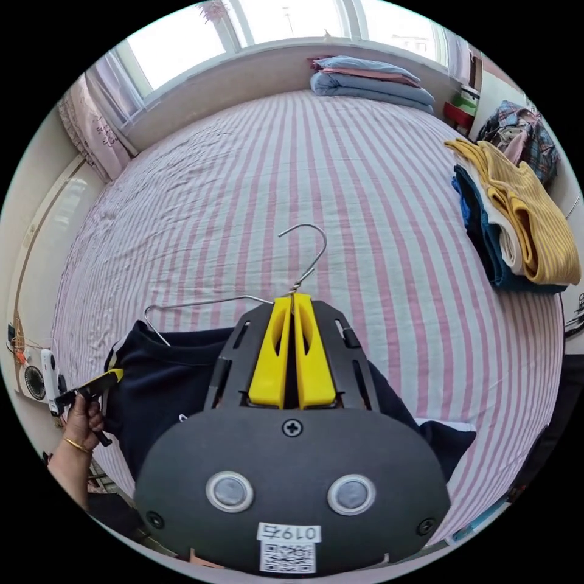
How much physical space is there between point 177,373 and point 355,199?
0.361m

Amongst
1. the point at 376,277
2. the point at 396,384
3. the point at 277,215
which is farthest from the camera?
the point at 277,215

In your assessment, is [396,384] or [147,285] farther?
[147,285]

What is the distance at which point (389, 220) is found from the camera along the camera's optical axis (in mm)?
209

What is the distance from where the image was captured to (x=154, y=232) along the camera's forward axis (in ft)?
0.996

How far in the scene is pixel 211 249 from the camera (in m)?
0.244

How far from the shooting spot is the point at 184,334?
20.5 centimetres

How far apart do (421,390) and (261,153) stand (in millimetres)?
513

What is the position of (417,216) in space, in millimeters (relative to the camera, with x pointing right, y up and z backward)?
(190, 122, -204)

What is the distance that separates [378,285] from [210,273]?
22.4cm

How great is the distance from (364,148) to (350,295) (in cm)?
34.3

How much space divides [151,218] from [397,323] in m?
0.565

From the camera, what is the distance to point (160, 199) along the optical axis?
1.144ft

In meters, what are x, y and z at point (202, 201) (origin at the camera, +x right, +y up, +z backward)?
(-0.186, 0.195, -0.290)

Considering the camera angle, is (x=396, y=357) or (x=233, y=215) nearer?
(x=396, y=357)

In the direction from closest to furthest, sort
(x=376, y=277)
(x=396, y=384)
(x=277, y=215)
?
1. (x=396, y=384)
2. (x=376, y=277)
3. (x=277, y=215)

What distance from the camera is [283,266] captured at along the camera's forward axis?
213 millimetres

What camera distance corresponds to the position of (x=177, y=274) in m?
0.245

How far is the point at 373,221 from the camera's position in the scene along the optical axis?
0.212 m

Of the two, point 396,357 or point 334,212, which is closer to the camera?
point 396,357

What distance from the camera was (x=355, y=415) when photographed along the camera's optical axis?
47 millimetres

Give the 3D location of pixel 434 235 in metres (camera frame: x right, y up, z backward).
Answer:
(0.208, 0.090, -0.191)

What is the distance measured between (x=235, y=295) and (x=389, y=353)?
7.65 inches
